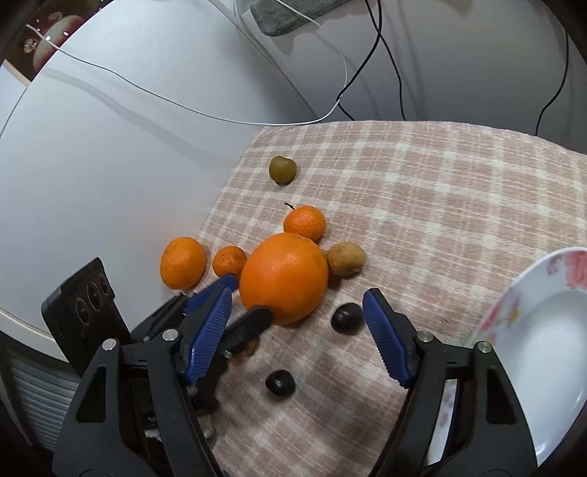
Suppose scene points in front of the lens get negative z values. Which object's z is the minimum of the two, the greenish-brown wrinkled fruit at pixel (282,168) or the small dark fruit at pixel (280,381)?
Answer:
the greenish-brown wrinkled fruit
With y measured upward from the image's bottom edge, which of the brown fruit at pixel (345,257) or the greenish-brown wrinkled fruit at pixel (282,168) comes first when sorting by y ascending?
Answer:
the brown fruit
